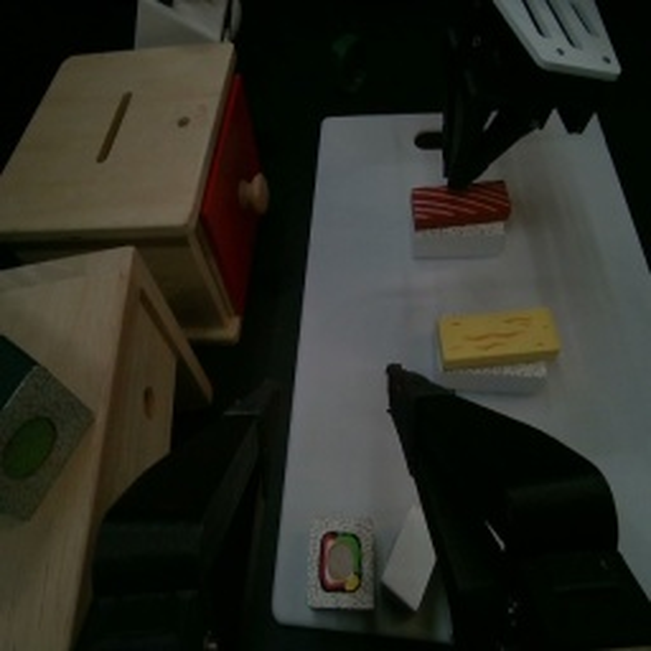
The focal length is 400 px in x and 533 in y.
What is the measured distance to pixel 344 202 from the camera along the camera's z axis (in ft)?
1.149

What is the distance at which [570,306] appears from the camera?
11.27 inches

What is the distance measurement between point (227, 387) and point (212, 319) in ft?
0.136

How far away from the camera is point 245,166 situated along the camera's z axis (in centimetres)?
30.9

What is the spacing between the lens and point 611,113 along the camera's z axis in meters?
0.359

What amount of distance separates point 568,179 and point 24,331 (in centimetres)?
38.7

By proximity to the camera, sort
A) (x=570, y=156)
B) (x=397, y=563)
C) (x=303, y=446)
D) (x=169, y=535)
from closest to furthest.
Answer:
(x=169, y=535) < (x=397, y=563) < (x=303, y=446) < (x=570, y=156)

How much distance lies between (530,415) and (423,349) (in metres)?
0.076

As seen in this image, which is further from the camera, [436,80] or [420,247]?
[436,80]

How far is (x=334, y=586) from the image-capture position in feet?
0.723

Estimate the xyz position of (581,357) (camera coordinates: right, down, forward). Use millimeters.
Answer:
(174, 15, 270)

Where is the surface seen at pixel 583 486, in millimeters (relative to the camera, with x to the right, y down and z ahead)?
(47, 22, 73)

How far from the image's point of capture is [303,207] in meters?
0.356

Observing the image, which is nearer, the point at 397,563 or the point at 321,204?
the point at 397,563

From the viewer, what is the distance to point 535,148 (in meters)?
0.350

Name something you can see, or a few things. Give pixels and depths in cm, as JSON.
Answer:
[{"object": "white mat", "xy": [347, 306], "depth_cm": 30.8}]

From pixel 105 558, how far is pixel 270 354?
0.234 metres

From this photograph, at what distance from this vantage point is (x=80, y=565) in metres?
0.138
